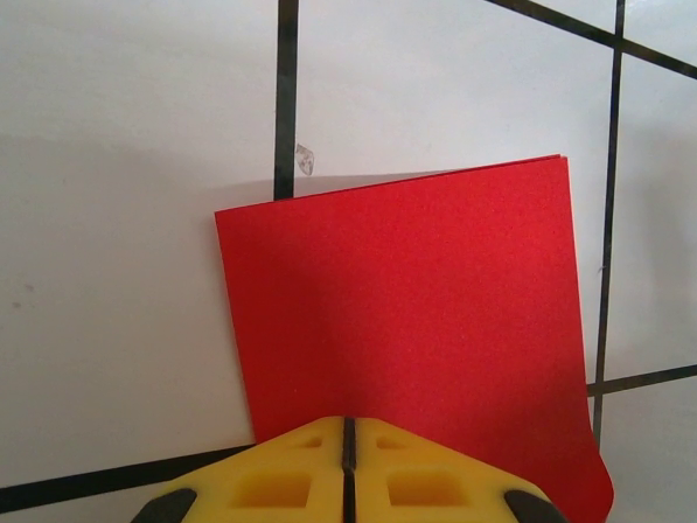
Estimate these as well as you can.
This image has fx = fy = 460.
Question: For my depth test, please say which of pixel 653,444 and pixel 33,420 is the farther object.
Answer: Pixel 653,444.

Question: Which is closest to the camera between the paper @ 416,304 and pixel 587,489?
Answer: The paper @ 416,304.

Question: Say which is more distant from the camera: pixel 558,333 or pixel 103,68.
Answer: Pixel 558,333.

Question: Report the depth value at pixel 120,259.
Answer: 7.4 centimetres.

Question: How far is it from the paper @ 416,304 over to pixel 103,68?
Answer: 7.3 centimetres.

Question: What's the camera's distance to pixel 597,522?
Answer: 13.8 centimetres.

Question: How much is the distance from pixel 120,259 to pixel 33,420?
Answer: 2.8 centimetres.

